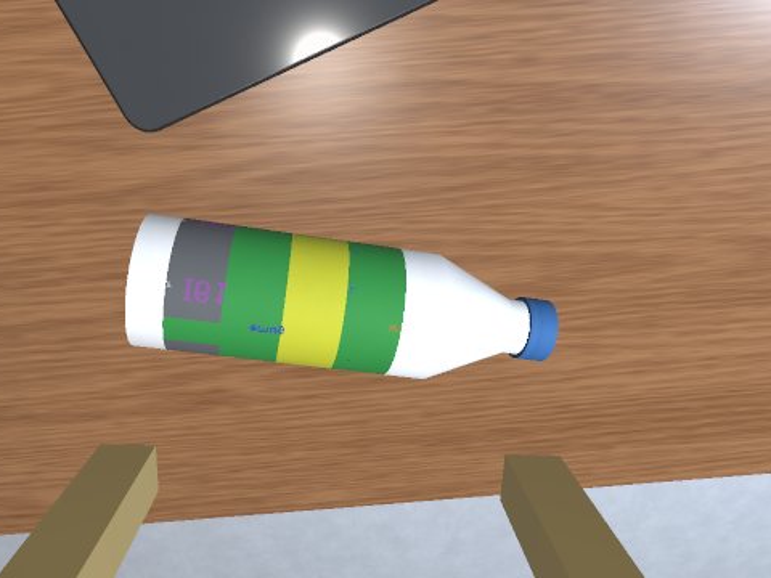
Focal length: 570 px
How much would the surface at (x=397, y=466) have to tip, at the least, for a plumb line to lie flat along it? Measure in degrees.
90
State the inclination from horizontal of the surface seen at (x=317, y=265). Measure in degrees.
60
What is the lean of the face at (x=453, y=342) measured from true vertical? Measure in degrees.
65
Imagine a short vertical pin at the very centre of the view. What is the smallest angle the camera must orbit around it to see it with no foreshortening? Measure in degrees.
61
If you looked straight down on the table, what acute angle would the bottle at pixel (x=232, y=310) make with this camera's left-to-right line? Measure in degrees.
12
